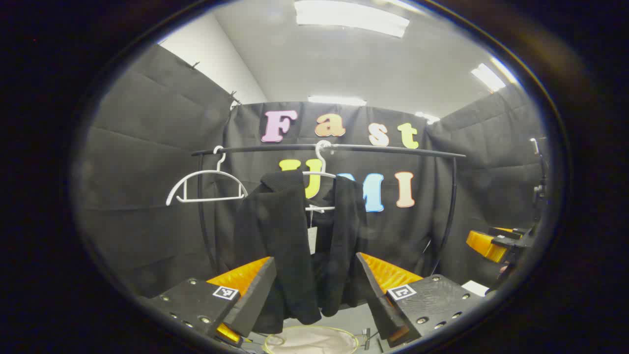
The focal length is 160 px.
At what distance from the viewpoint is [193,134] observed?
2.823 feet

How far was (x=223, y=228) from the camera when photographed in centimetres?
103.1

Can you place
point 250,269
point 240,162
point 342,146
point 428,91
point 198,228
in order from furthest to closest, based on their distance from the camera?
point 428,91
point 240,162
point 198,228
point 342,146
point 250,269

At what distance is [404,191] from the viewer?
999 millimetres

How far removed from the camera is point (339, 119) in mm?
1238

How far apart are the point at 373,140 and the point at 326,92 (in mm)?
2307

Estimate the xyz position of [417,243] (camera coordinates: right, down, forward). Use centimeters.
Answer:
(74.2, 51.1, 85.4)

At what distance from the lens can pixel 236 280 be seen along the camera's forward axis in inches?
3.53

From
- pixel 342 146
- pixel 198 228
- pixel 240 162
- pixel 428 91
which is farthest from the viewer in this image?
pixel 428 91

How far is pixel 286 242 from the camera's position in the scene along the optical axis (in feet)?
1.04

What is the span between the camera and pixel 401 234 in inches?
36.57

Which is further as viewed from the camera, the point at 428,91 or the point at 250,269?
the point at 428,91

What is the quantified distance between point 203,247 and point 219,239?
19.5 centimetres

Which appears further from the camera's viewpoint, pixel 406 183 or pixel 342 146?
pixel 406 183

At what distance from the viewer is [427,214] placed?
0.87 m

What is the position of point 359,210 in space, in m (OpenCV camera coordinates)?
(0.135, 0.102, 0.445)

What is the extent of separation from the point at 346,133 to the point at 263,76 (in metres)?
2.42

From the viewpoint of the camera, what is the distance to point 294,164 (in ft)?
3.89

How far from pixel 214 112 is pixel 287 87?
214.0 centimetres

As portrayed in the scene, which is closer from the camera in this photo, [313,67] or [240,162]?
[240,162]

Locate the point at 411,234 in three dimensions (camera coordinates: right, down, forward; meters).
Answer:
(0.693, 0.441, 0.896)

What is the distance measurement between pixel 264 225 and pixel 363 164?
3.084ft

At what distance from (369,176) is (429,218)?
1.886 ft
